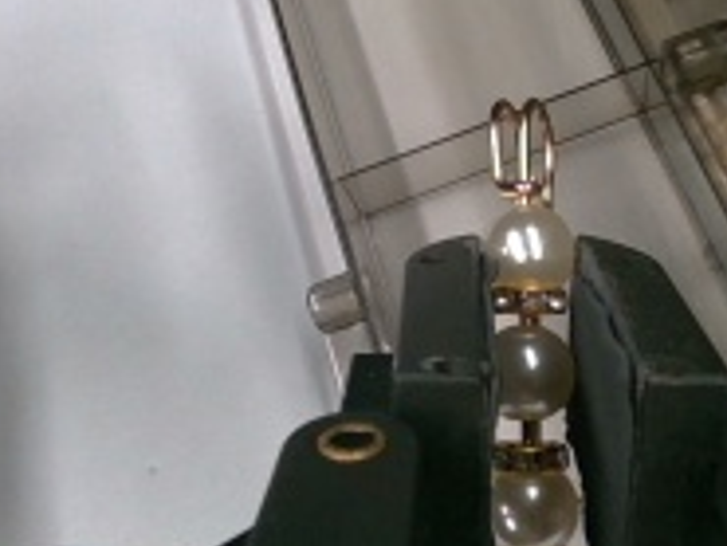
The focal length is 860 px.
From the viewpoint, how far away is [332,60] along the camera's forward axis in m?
0.203

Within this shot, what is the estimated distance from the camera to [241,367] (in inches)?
7.15

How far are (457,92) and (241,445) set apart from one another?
9.0 centimetres

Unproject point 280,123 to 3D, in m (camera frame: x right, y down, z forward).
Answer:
(-0.019, -0.035, 0.202)

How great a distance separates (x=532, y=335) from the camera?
0.293 ft

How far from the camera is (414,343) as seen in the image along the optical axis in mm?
78

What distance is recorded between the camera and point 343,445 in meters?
0.071

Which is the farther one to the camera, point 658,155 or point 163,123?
point 163,123

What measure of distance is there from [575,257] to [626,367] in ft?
0.064

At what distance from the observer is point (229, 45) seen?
21.3 centimetres

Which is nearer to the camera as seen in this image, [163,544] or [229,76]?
[163,544]

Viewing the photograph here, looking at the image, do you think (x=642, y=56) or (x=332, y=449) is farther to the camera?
(x=642, y=56)

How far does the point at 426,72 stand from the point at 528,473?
0.128 meters

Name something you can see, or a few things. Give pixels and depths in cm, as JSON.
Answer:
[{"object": "gold pearl hair clip", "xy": [524, 422], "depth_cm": 8.8}]

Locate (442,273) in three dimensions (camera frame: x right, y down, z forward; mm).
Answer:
(8, 0, 88)

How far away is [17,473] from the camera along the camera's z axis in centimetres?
18.4

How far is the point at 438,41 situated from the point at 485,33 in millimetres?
11

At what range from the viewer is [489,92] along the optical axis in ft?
0.625
